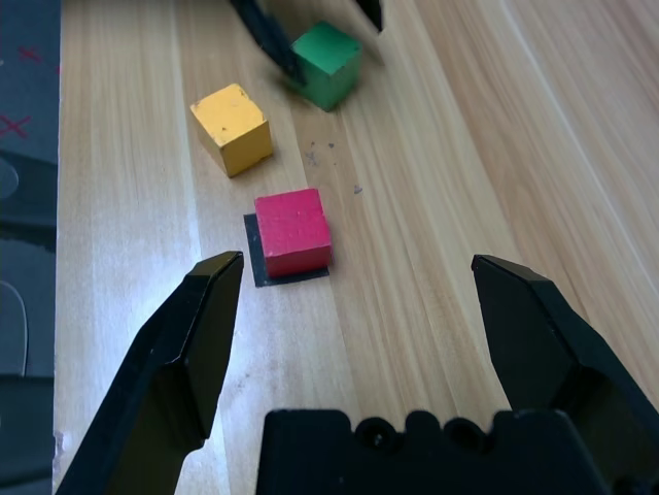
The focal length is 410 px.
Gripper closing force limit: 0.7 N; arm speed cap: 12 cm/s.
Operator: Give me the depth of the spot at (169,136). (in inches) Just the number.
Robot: 12.3
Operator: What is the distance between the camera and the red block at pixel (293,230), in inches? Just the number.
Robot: 9.6
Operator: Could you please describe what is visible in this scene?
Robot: Several painted blocks sit on a light wood-grain surface, one of them resting on a flat black square. Black gripper jaws frame the bottom of the view, and another dark gripper-like object reaches in near the top. A darker area lies beyond the left edge of the surface.
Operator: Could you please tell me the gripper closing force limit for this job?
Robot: 0.7 N
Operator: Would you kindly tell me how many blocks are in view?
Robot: Three blocks
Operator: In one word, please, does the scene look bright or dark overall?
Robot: Bright
